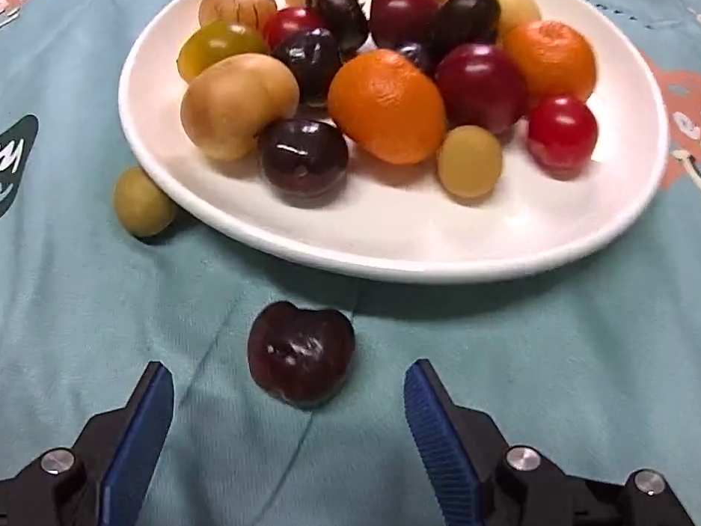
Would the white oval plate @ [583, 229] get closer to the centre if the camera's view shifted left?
no
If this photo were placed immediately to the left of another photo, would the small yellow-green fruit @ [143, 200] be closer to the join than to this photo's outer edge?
no
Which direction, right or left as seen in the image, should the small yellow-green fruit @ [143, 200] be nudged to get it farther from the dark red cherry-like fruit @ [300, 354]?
left
